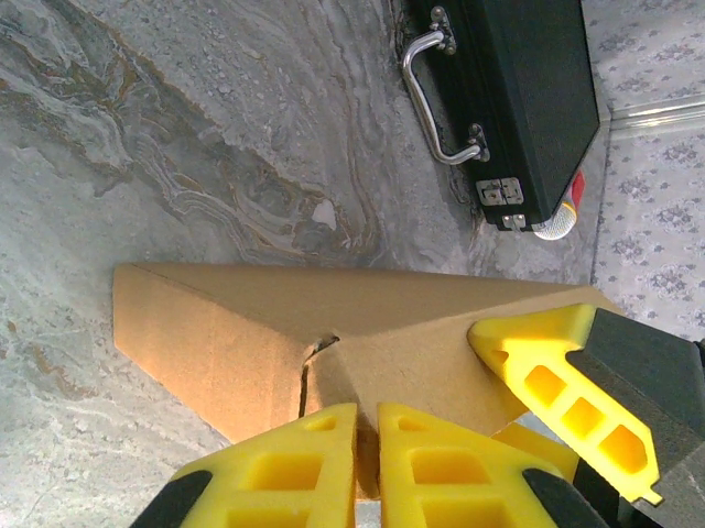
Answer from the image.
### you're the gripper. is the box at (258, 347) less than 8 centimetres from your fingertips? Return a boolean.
True

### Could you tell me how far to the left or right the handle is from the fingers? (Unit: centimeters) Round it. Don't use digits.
Right by five centimetres

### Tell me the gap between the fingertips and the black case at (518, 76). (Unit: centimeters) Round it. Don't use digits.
Thirty-three centimetres

